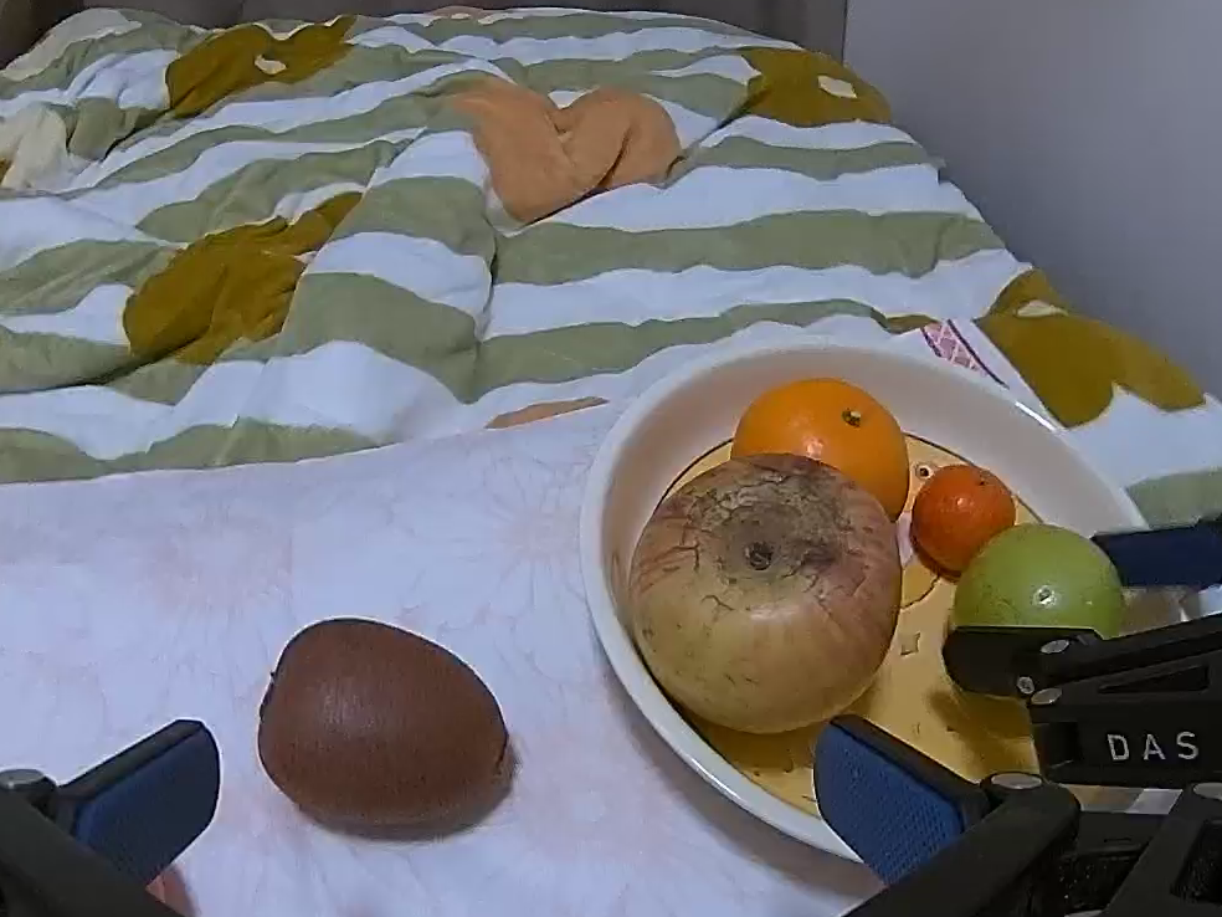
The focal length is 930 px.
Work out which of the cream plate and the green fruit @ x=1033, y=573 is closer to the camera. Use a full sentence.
Checking the cream plate against the green fruit @ x=1033, y=573, the one with less depth is the green fruit.
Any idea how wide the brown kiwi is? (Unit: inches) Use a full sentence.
A grasp on the brown kiwi requires a jaw opening of about 2.5 in.
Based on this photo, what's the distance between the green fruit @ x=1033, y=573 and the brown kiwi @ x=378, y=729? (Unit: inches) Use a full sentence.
The vector from the green fruit @ x=1033, y=573 to the brown kiwi @ x=378, y=729 has a length of 7.1 in.
